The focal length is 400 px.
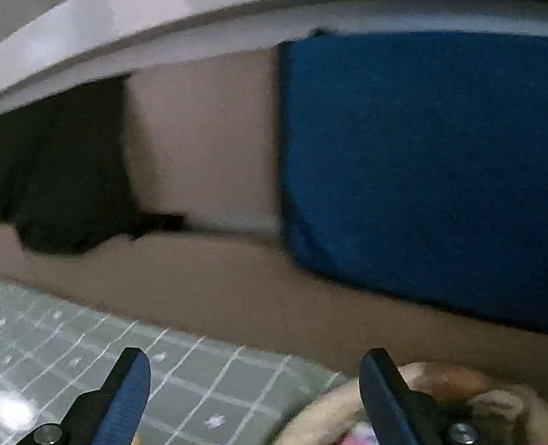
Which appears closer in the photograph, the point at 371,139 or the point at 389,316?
the point at 371,139

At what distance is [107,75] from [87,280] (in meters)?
0.26

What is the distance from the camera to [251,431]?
0.908 feet

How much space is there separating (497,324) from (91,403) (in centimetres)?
27.9

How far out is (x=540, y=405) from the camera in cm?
22.1

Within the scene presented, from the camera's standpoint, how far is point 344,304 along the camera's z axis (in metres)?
0.31

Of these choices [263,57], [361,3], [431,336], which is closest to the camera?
[361,3]

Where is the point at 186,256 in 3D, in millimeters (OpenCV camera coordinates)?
(-81, 31, 361)

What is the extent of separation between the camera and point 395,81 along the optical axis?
22.0 cm

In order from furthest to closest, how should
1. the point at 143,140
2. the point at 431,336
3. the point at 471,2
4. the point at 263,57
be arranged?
1. the point at 143,140
2. the point at 431,336
3. the point at 263,57
4. the point at 471,2

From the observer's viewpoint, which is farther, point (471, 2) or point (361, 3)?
point (361, 3)

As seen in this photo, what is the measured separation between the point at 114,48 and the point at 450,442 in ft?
1.10

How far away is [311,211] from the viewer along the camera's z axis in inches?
10.88

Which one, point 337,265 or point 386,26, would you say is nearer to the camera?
point 386,26

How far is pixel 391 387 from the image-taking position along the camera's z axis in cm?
9.0

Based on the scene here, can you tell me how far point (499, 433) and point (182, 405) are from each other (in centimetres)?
26.3

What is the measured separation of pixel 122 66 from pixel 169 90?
0.06 m

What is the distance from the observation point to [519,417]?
226 millimetres

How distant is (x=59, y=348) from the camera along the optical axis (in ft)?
1.29

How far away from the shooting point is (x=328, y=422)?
25.5 centimetres

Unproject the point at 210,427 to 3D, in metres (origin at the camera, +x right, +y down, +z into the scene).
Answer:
(-0.049, 0.163, 0.283)

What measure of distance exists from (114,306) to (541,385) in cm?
46.1

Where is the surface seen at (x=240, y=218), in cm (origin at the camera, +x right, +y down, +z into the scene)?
(-2.7, -0.3, 32.2)
